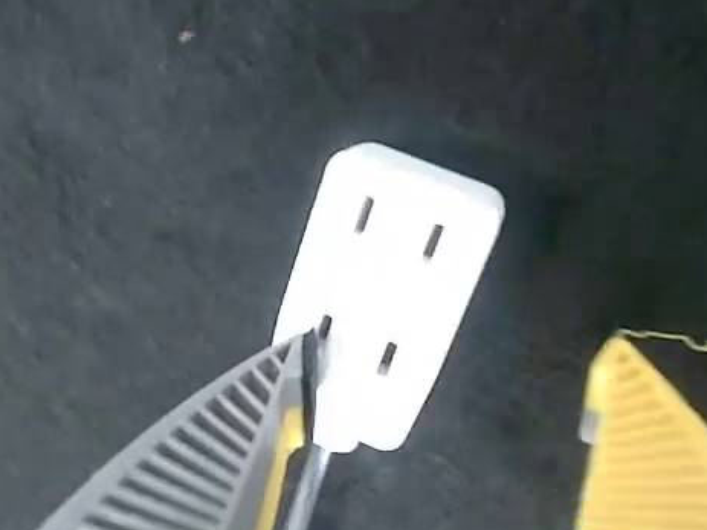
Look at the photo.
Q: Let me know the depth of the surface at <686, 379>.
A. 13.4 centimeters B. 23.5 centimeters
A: A
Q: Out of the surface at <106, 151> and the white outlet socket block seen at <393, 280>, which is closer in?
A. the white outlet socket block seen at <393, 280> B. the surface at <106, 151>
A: A
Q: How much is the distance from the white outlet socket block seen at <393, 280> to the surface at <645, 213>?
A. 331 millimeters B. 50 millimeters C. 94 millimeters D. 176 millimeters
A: B
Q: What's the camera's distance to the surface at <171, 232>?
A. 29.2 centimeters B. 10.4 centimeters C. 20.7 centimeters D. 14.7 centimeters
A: D
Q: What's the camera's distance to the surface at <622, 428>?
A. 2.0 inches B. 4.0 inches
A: B
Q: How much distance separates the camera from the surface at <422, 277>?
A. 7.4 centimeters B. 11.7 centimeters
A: B
